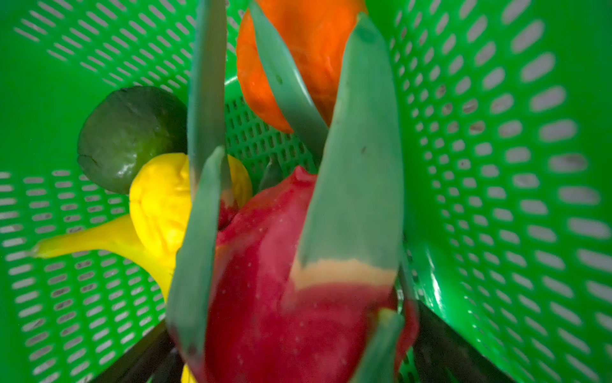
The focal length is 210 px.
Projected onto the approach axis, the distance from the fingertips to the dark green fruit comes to 7 cm.
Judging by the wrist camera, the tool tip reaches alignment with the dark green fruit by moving up.
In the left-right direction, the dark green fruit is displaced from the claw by 10 cm to the left.
